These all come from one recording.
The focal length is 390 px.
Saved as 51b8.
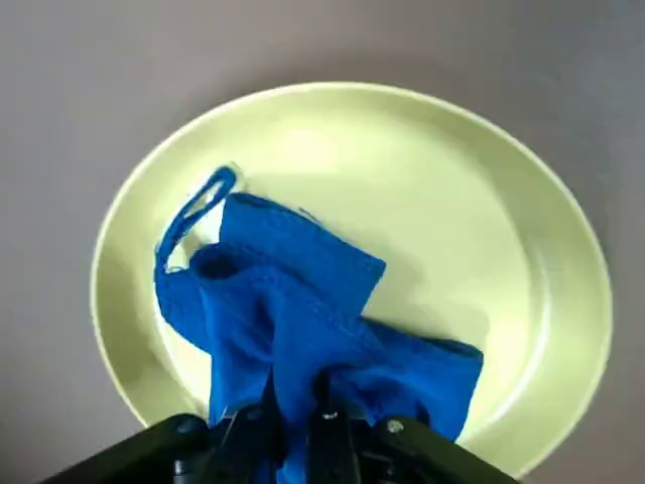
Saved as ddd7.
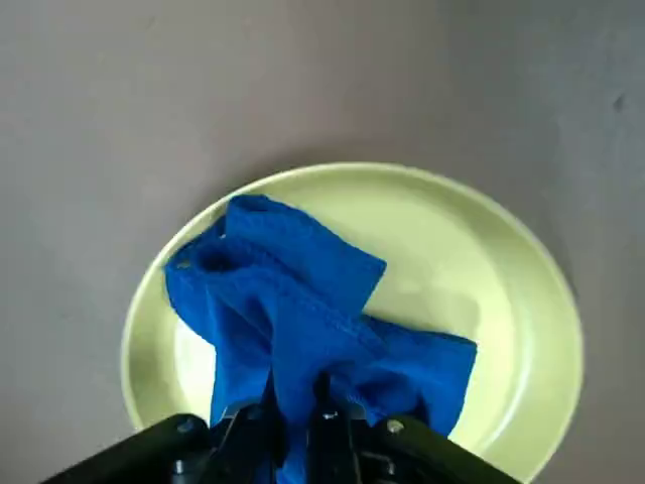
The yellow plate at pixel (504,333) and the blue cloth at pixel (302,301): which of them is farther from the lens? yellow plate
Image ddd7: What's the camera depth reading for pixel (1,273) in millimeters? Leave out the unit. 166
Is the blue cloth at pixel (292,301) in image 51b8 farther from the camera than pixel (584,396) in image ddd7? nope
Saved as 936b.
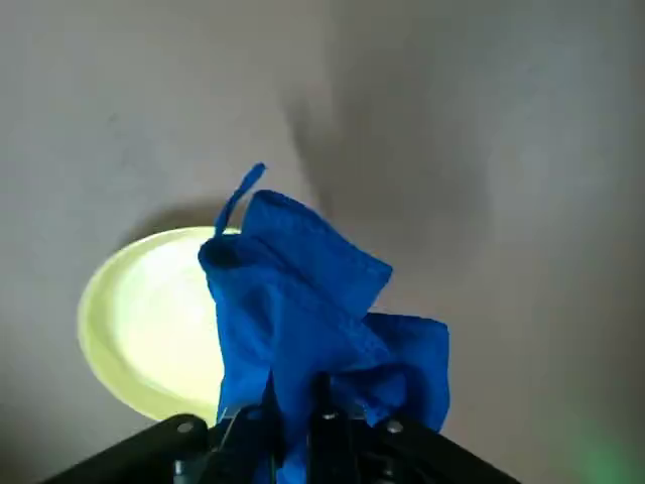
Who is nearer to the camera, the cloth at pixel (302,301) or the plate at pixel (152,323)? cloth
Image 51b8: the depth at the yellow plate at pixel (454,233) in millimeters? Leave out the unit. 137
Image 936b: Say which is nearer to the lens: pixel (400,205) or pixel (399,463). pixel (399,463)
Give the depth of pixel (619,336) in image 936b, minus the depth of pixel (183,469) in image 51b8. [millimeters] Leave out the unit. 240
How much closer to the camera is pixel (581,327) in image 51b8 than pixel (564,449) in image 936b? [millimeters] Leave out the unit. 243
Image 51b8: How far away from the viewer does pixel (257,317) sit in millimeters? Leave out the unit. 129
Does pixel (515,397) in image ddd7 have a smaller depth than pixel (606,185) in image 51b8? nope
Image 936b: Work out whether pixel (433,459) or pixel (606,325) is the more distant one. pixel (606,325)
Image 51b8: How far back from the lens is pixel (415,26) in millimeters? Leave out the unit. 117
